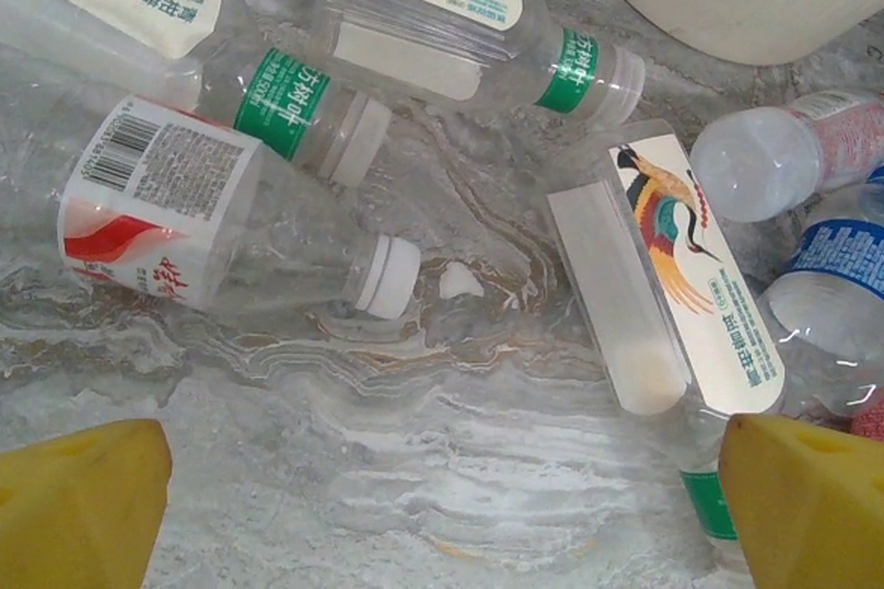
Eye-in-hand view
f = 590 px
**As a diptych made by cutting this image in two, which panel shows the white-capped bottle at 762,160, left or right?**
Right

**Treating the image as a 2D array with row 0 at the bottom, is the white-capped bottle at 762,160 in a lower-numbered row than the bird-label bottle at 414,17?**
Yes

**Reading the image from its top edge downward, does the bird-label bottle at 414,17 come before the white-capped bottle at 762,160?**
Yes

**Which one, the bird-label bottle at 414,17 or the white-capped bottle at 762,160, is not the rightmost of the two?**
The bird-label bottle

